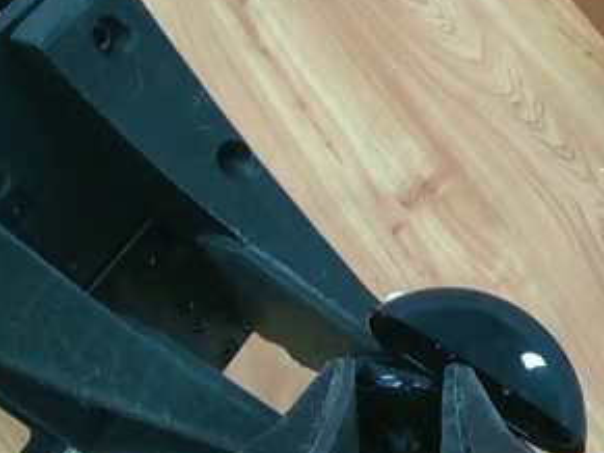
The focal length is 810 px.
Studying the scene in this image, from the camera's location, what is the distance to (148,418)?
0.152 m

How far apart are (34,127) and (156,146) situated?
23 mm

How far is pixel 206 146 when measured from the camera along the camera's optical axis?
165mm

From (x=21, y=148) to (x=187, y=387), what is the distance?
55 millimetres

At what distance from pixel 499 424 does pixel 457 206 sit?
1.266 ft

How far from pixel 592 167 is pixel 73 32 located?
0.411 m

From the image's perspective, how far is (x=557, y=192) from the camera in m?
0.487

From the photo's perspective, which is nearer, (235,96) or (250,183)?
(250,183)

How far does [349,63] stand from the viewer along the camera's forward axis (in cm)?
55.9

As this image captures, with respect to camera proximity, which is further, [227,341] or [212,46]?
[212,46]

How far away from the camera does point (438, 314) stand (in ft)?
0.482

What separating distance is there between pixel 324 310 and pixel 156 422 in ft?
0.126

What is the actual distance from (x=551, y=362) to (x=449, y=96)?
0.414m

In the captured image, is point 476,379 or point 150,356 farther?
point 150,356

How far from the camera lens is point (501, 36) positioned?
22.31 inches

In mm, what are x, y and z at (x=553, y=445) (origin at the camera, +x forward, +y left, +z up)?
(143, -46, -41)

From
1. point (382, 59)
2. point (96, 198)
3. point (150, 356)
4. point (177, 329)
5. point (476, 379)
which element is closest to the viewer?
point (476, 379)

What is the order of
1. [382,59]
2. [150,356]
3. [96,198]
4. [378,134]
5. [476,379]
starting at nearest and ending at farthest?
1. [476,379]
2. [150,356]
3. [96,198]
4. [378,134]
5. [382,59]

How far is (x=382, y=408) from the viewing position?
14.6 cm

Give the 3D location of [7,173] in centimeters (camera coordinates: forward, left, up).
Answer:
(16.2, 5.4, 0.9)

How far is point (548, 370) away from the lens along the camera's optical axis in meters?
0.141

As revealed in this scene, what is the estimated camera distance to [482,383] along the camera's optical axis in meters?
0.143

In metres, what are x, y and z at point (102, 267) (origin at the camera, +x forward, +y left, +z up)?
(0.182, 0.042, -0.009)
